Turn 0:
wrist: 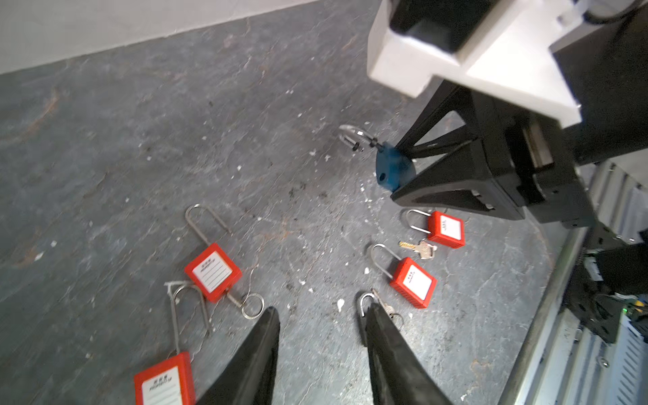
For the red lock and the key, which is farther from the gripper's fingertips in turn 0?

the key

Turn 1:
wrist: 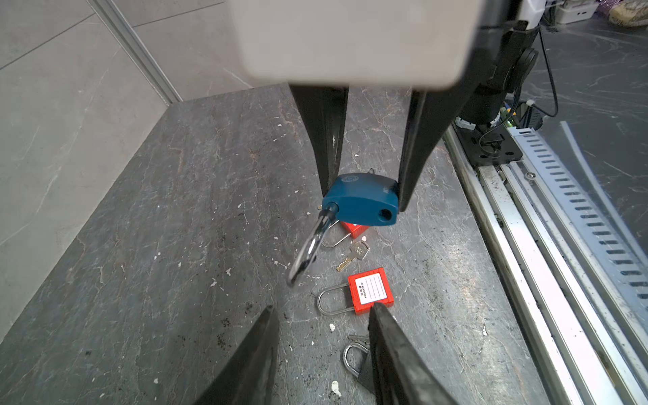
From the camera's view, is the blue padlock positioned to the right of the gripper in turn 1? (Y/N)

Y

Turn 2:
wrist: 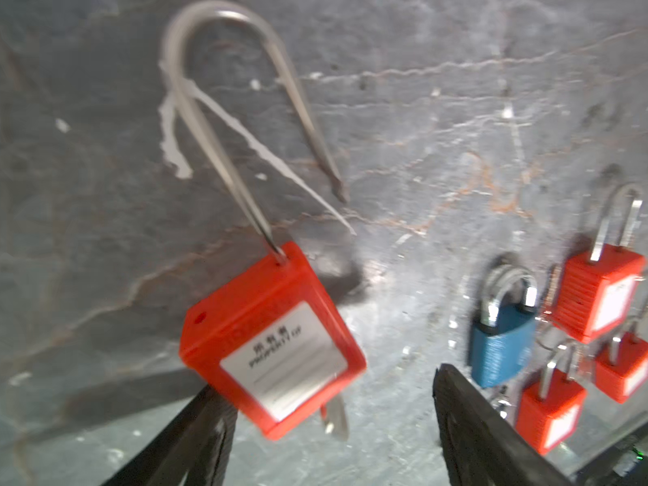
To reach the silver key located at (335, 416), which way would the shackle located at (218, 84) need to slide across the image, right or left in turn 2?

right

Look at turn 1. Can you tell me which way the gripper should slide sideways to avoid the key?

left

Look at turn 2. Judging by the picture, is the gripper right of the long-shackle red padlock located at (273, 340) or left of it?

right

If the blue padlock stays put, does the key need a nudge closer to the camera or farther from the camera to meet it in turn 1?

closer

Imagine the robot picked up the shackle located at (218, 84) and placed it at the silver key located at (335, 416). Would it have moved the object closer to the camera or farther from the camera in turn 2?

farther

